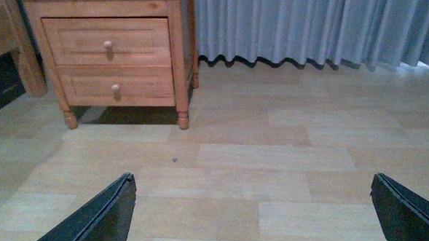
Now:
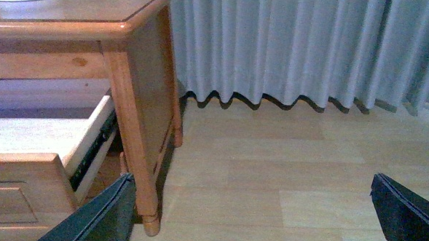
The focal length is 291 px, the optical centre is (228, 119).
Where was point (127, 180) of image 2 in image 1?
on the gripper
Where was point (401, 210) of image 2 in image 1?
on the gripper
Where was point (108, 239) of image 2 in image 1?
on the gripper
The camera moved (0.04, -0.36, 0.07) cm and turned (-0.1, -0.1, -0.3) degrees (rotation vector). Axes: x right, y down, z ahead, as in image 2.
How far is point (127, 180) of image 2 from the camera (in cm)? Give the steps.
Match in image 1: it moves with the camera, so can't triangulate
Depth: about 9.4 cm
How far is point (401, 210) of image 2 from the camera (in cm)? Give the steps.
Match in image 1: it moves with the camera, so can't triangulate
Depth: about 8.5 cm
